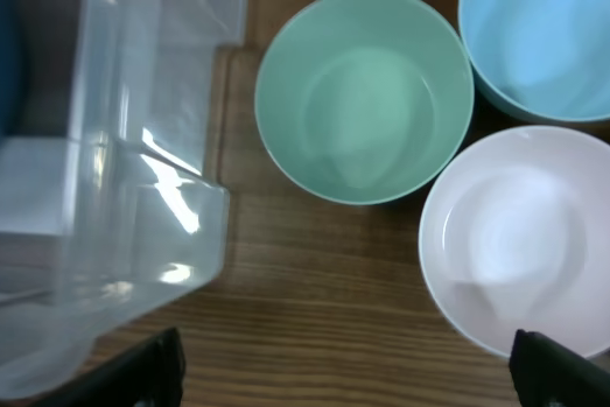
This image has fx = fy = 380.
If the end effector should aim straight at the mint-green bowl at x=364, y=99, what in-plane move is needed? Right: 0.004 m, up: 0.033 m
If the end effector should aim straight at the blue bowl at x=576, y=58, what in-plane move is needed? Right: 0.137 m, up: 0.059 m
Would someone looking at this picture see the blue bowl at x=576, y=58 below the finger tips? No
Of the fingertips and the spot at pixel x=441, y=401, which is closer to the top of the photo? The fingertips
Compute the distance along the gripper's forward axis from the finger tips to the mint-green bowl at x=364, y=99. Roughly 0.184 m
